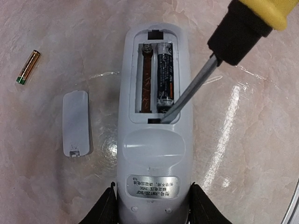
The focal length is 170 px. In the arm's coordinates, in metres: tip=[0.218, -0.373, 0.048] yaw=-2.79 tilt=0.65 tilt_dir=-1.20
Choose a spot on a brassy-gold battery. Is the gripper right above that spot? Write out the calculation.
Brassy-gold battery: pixel (28, 66)
Where the gripper would land: (152, 193)
Gap right in the image ≈ -0.140 m
Gap up in the image ≈ 0.115 m
Image right, in the arm's axes = (cos(yaw), sin(yaw)) = (cos(-2.79), sin(-2.79)) = (-0.939, -0.344)
Image up, in the arm's axes = (-sin(yaw), cos(yaw)) = (0.344, -0.939)
Move = gap right × image right + gap up × image up = -0.140 × (-0.939, -0.344) + 0.115 × (0.344, -0.939) = (0.171, -0.060) m
Target = tip + move = (0.218, -0.373) + (0.171, -0.060) = (0.389, -0.433) m
Length of the move = √(0.171² + (-0.060)²) = 0.181 m
Lined up (within 0.02 m)? 0.181 ≥ 0.02, so no
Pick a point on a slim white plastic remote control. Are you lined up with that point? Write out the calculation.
Slim white plastic remote control: pixel (154, 154)
Where the gripper would land: (152, 193)
Gap right in the image ≈ 0.001 m
Gap up in the image ≈ 0.026 m
Image right, in the arm's axes = (cos(yaw), sin(yaw)) = (cos(-2.79), sin(-2.79)) = (-0.939, -0.344)
Image up, in the arm's axes = (-sin(yaw), cos(yaw)) = (0.344, -0.939)
Move = gap right × image right + gap up × image up = 0.001 × (-0.939, -0.344) + 0.026 × (0.344, -0.939) = (0.008, -0.025) m
Target = tip + move = (0.218, -0.373) + (0.008, -0.025) = (0.226, -0.398) m
Length of the move = √(0.008² + (-0.025)²) = 0.026 m
Lined up (within 0.02 m)? 0.026 ≥ 0.02, so no
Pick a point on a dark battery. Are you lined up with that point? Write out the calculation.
Dark battery: pixel (165, 74)
Where the gripper would land: (152, 193)
Gap right in the image ≈ 0.009 m
Gap up in the image ≈ 0.070 m
Image right, in the arm's axes = (cos(yaw), sin(yaw)) = (cos(-2.79), sin(-2.79)) = (-0.939, -0.344)
Image up, in the arm's axes = (-sin(yaw), cos(yaw)) = (0.344, -0.939)
Move = gap right × image right + gap up × image up = 0.009 × (-0.939, -0.344) + 0.070 × (0.344, -0.939) = (0.016, -0.069) m
Target = tip + move = (0.218, -0.373) + (0.016, -0.069) = (0.234, -0.442) m
Length of the move = √(0.016² + (-0.069)²) = 0.071 m
Lined up (within 0.02 m)? 0.071 ≥ 0.02, so no
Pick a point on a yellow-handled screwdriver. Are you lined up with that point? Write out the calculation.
Yellow-handled screwdriver: pixel (236, 35)
Where the gripper would land: (152, 193)
Gap right in the image ≈ 0.025 m
Gap up in the image ≈ 0.060 m
Image right, in the arm's axes = (cos(yaw), sin(yaw)) = (cos(-2.79), sin(-2.79)) = (-0.939, -0.344)
Image up, in the arm's axes = (-sin(yaw), cos(yaw)) = (0.344, -0.939)
Move = gap right × image right + gap up × image up = 0.025 × (-0.939, -0.344) + 0.060 × (0.344, -0.939) = (-0.003, -0.065) m
Target = tip + move = (0.218, -0.373) + (-0.003, -0.065) = (0.215, -0.438) m
Length of the move = √((-0.003)² + (-0.065)²) = 0.065 m
Lined up (within 0.02 m)? 0.065 ≥ 0.02, so no
